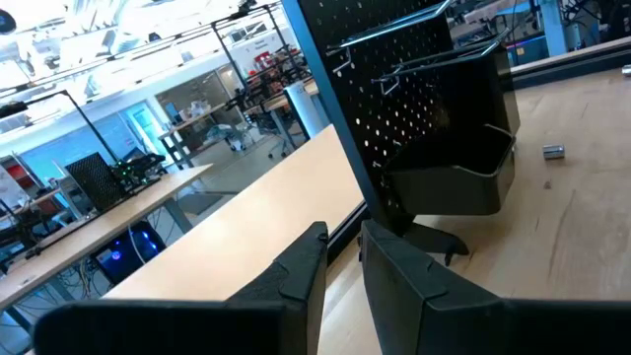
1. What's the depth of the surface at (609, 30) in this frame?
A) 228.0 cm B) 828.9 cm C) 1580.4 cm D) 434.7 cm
A)
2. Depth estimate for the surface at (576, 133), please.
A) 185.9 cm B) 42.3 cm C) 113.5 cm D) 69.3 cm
B)
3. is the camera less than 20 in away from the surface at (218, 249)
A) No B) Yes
A)
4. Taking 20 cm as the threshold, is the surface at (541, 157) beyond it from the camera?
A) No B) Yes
B)
